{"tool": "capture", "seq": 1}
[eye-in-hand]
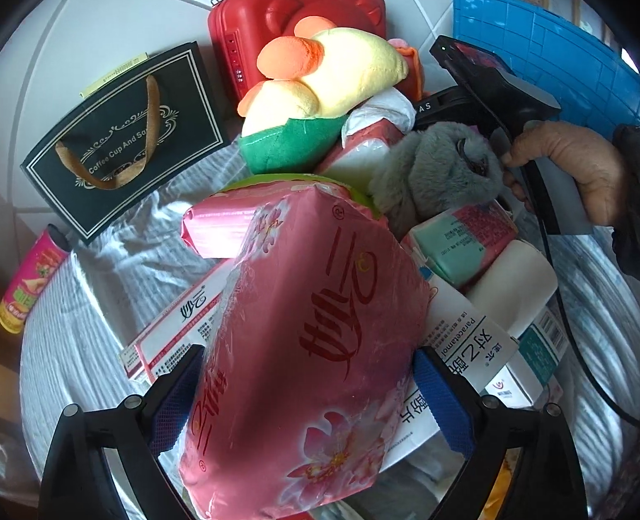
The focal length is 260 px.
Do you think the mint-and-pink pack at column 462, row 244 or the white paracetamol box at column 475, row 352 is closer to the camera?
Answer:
white paracetamol box
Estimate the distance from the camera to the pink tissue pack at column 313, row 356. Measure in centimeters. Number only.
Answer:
7.1
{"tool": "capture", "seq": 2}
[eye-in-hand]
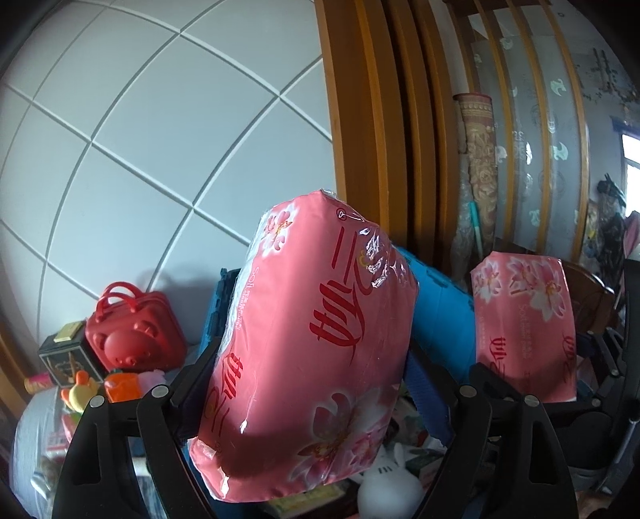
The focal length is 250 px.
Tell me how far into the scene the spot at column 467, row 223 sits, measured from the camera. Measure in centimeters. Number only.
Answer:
87.1
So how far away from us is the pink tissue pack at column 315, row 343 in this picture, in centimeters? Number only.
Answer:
7.3
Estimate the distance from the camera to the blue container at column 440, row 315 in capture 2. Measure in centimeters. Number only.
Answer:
39.1
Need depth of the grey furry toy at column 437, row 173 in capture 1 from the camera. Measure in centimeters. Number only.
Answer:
13.6
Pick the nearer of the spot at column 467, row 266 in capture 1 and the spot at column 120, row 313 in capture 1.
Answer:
spot at column 467, row 266 in capture 1
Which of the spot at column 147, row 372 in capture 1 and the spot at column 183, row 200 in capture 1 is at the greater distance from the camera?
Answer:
spot at column 183, row 200 in capture 1
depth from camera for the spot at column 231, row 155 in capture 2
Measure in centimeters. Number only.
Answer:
61.4
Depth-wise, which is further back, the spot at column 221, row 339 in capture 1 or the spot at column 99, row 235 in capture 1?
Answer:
spot at column 99, row 235 in capture 1
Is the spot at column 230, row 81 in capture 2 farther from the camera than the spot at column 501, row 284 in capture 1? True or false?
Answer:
True.
